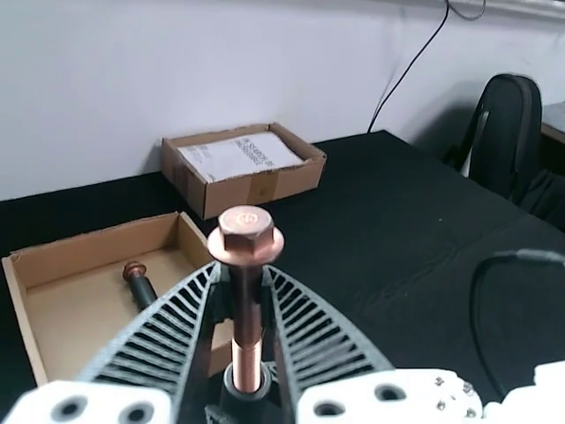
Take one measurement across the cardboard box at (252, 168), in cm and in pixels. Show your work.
Real size ≈ 18.9 cm
Opposite edges: (170, 181), (325, 157)
Apparent size = √((325 − 170)² + (181 − 157)²) = 157 px
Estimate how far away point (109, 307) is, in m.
0.317
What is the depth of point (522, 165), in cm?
75.1
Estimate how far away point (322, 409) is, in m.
0.070
